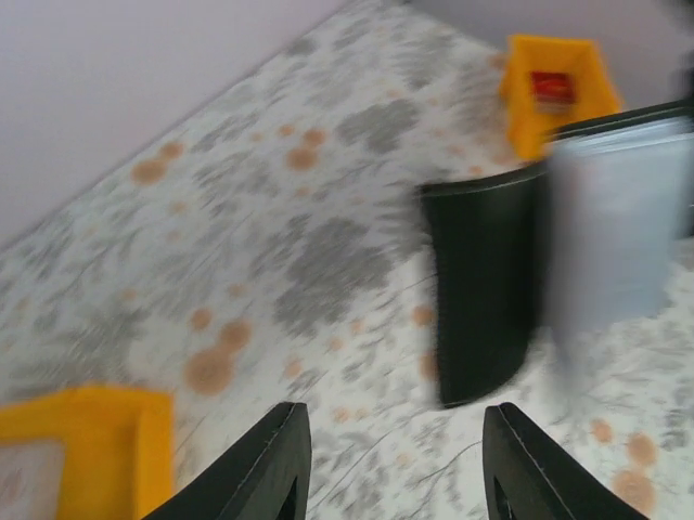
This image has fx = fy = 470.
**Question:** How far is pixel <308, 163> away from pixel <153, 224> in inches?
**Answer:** roughly 7.5 in

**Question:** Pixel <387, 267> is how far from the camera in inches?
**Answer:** roughly 20.2 in

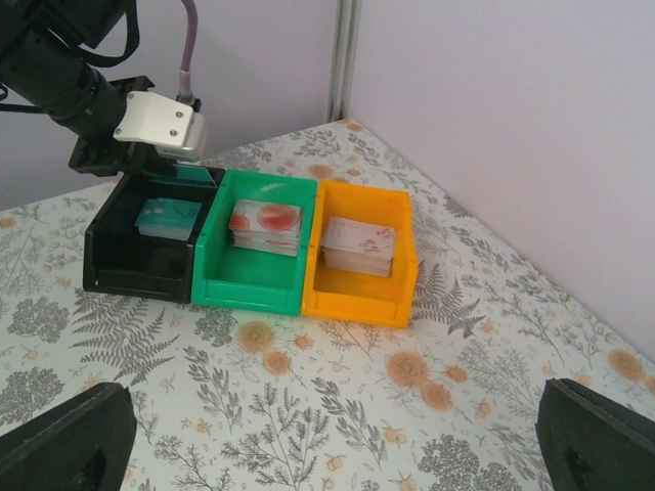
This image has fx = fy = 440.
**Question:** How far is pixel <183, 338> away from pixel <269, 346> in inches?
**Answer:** roughly 3.7 in

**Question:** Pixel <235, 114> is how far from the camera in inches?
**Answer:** roughly 29.9 in

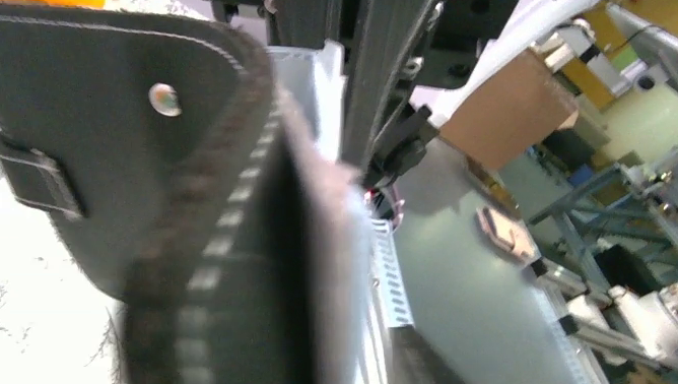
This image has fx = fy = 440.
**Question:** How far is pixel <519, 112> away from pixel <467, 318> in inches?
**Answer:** roughly 19.9 in

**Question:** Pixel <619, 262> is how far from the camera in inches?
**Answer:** roughly 122.9 in

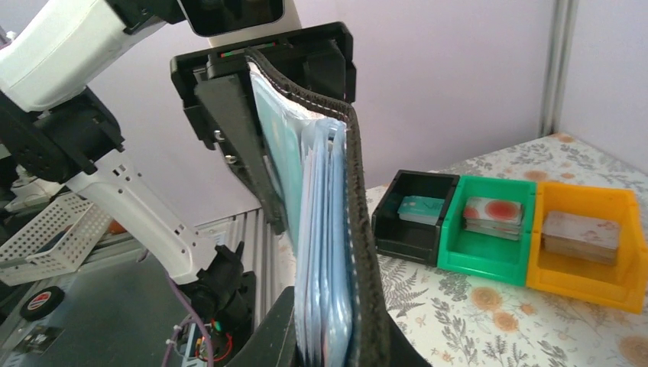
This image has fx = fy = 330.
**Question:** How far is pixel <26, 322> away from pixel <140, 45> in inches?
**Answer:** roughly 24.6 in

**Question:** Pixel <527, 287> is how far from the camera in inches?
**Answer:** roughly 18.9 in

